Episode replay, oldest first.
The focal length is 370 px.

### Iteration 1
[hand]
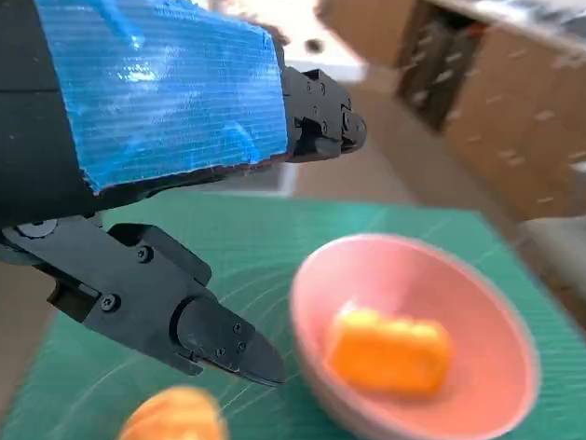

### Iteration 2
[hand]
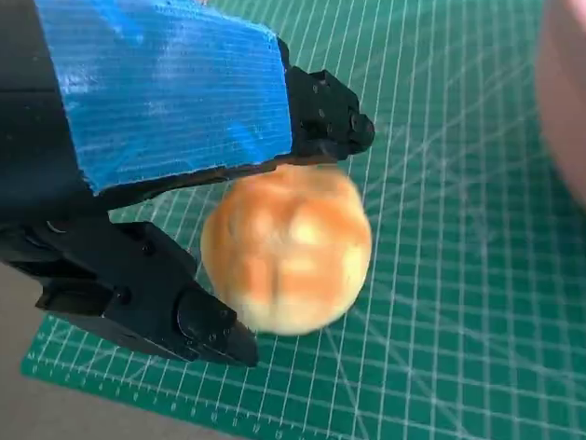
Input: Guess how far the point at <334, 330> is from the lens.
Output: Depth: 0.5 ft.
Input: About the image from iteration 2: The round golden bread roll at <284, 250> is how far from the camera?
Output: I'd estimate 0.4 ft.
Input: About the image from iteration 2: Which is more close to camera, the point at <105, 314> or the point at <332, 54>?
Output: Looks like the point at <105, 314>.
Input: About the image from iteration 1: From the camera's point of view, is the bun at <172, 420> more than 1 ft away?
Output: Nope
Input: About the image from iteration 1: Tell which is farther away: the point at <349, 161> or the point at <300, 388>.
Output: The point at <349, 161>.
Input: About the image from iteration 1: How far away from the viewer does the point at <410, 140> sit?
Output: Estimated at 8.0 ft.
